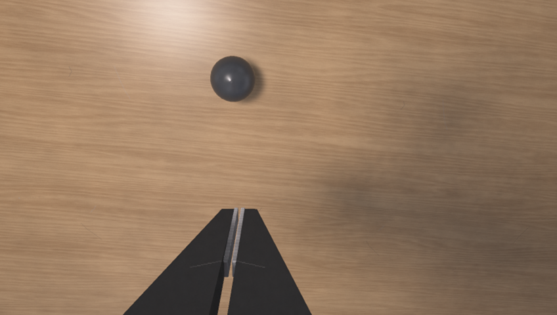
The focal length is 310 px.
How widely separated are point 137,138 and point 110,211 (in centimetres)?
9.1

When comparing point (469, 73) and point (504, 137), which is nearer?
point (469, 73)

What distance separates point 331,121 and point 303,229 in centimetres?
12.8

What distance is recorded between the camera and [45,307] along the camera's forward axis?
1.230ft

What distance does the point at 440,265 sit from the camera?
385 mm

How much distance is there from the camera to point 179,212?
34.2 cm

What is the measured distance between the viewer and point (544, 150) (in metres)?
0.340

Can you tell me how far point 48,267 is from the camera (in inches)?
14.04

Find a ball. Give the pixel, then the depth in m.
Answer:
(232, 79), 0.260 m

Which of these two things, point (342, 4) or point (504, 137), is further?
point (504, 137)

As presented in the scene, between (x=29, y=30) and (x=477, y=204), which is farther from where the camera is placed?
(x=477, y=204)

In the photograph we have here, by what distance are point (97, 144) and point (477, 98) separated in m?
0.383

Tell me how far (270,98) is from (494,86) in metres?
0.224

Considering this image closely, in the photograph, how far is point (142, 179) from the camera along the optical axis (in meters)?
0.327

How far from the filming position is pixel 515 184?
13.87 inches

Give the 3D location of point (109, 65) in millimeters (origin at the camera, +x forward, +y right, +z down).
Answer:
(288, -155, -85)

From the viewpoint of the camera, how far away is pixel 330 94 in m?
0.308

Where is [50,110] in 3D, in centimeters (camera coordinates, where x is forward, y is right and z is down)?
(29.9, -21.7, -4.5)
